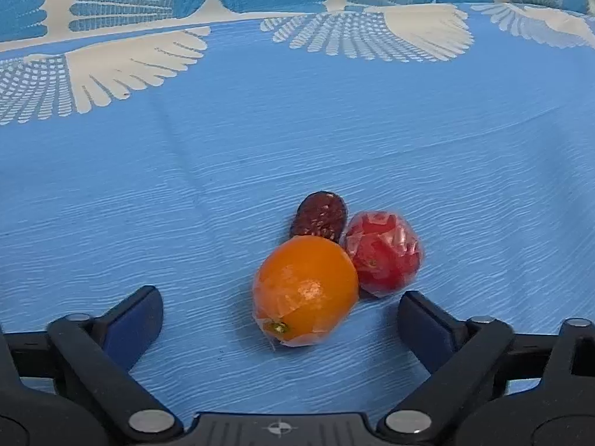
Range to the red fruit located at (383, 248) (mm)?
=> 148 millimetres.
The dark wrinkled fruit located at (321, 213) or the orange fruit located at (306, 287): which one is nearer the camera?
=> The orange fruit.
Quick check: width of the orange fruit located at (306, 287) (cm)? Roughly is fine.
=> 4 centimetres.
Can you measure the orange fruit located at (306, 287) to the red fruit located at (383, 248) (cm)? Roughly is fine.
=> 3 centimetres.
